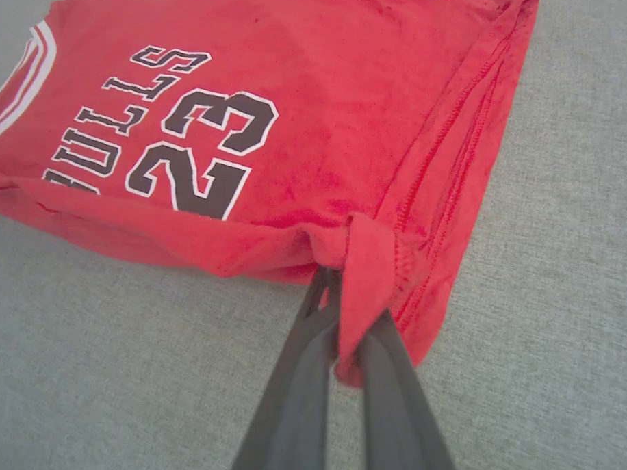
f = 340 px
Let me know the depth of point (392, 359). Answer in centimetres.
About 6.9 centimetres.

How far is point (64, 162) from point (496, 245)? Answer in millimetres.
About 284 millimetres.

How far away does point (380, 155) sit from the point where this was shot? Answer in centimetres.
About 19.1 centimetres.

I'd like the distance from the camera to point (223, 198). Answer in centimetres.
About 20.4 centimetres.

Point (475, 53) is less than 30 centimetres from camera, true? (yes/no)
Yes.

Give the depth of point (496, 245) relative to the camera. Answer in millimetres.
About 162 millimetres.

